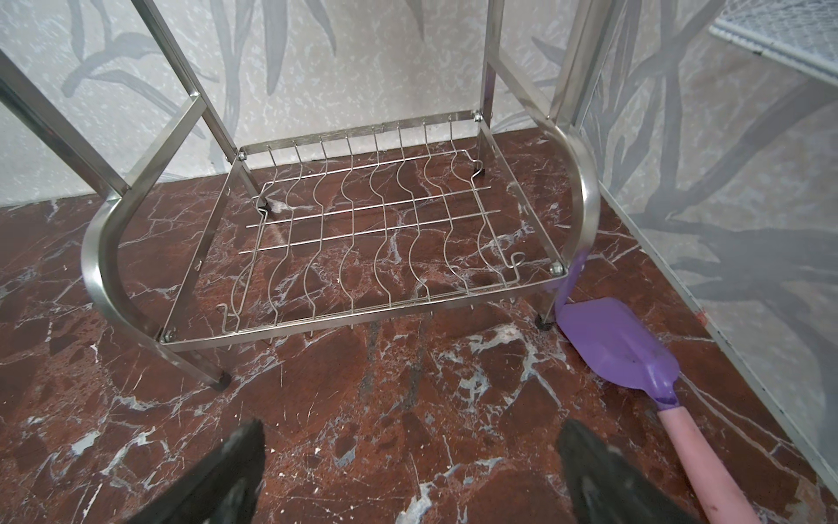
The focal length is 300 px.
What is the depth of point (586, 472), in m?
0.08
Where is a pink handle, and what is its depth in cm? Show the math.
Position in the image: (701, 463)
Edges: (689, 480), (720, 460)
Size in pixels = √((720 − 689)² + (480 − 460)²) = 37 px
Actual size ≈ 2.2 cm
Distance from the camera = focal length × actual size / size in pixels = 300 × 2.2 / 37 = 17.8 cm
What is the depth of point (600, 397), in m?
0.24
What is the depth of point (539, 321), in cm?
28.2
